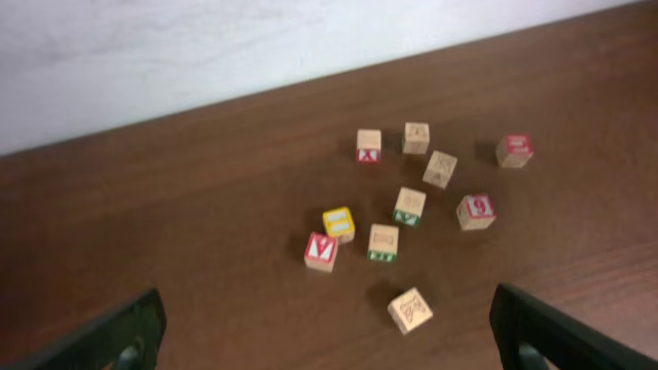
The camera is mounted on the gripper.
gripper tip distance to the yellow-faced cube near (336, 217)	28.5 cm
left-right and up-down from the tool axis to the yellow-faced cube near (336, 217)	right 0.8 cm / down 12.7 cm
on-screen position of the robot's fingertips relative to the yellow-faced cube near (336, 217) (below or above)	below
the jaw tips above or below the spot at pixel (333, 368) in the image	above
